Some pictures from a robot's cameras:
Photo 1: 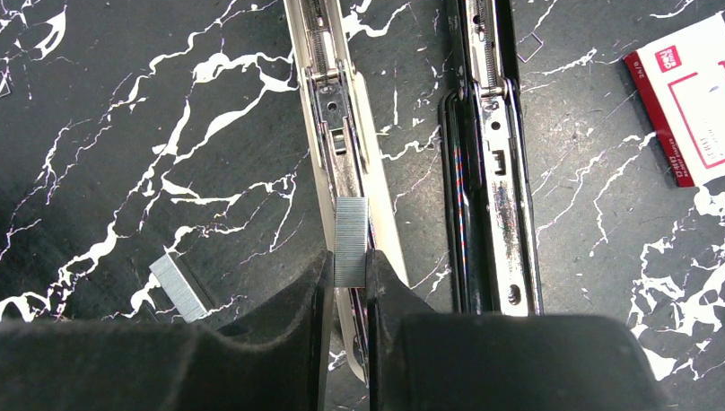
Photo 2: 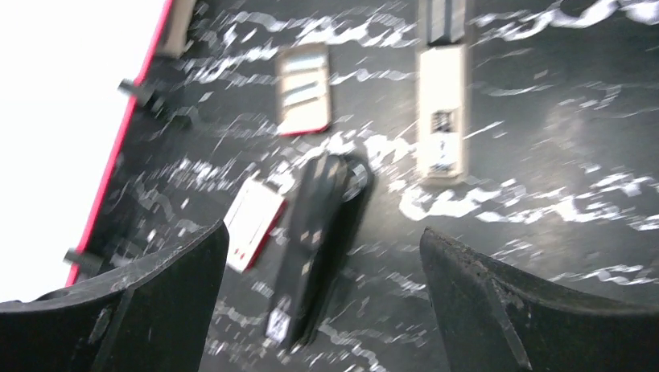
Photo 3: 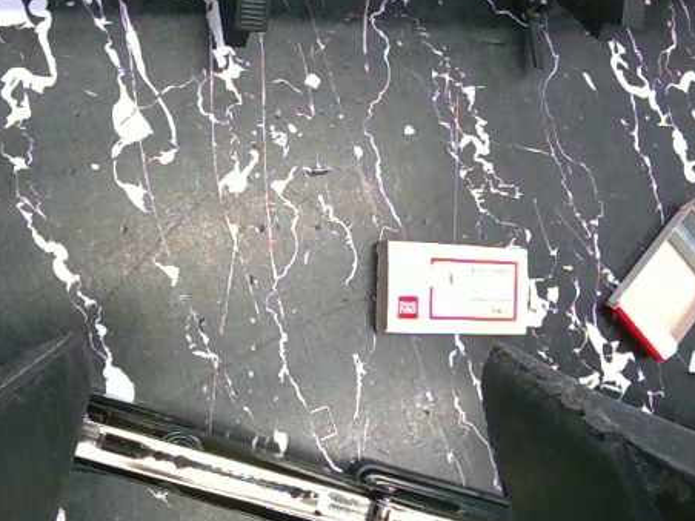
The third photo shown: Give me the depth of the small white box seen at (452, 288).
About 29 cm.

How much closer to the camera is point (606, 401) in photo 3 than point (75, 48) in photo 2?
17 cm.

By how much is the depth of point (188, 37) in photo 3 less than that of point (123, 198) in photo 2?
8 cm.

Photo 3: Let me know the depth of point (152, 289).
About 26 cm.

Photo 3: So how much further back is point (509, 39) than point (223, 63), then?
About 5 cm.

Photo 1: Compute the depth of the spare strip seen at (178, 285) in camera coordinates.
About 19 cm.

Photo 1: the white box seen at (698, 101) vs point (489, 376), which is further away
The white box seen at (698, 101).

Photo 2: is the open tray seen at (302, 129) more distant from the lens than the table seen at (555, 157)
Yes.

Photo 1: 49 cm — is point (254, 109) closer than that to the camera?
Yes.

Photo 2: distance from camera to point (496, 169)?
About 25 cm.

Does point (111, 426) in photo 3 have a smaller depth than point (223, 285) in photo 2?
Yes.

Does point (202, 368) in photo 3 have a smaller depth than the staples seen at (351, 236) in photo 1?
No.

